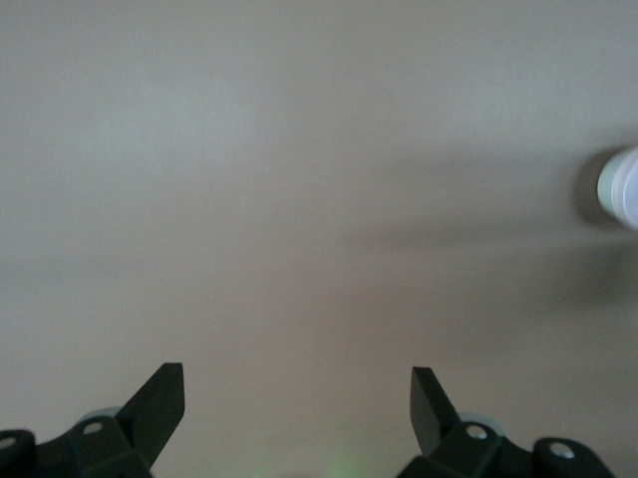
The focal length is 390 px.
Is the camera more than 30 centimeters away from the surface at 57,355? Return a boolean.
true
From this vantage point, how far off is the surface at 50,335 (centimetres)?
approximately 59.8 centimeters
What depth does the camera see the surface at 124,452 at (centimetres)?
approximately 9.2 centimeters
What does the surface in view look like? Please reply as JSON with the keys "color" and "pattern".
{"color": "pale grey-beige", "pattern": "plain"}
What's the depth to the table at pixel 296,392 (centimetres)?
approximately 62.9 centimeters
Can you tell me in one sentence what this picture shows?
Two black gripper fingers reach in from the bottom over a plain, pale surface, with a whitish rounded object partly visible at the right edge.
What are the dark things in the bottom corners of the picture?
Black robot gripper fingers
